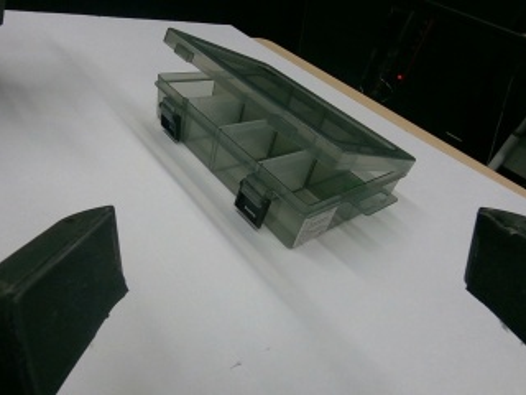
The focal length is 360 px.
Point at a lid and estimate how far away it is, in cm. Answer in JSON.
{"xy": [339, 153], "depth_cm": 21.8}
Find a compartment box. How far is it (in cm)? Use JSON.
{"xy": [309, 170], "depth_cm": 28.9}
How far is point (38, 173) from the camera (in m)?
0.242
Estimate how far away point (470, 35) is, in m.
1.016
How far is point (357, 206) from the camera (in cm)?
24.3
